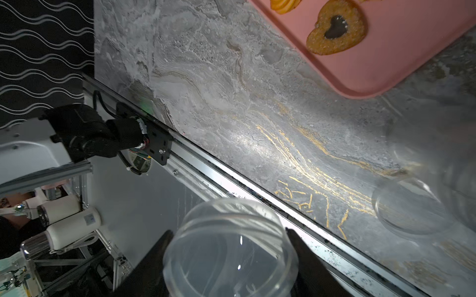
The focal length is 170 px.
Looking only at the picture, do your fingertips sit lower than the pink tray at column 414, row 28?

yes

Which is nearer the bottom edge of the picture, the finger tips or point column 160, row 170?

the finger tips

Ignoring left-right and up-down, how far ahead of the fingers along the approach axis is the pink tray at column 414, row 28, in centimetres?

roughly 12.0 cm

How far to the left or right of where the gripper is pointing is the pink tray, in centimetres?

16.7 cm to the right

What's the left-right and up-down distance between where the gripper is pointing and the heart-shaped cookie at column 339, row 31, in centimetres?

11.1 cm to the right, then 11.0 cm up

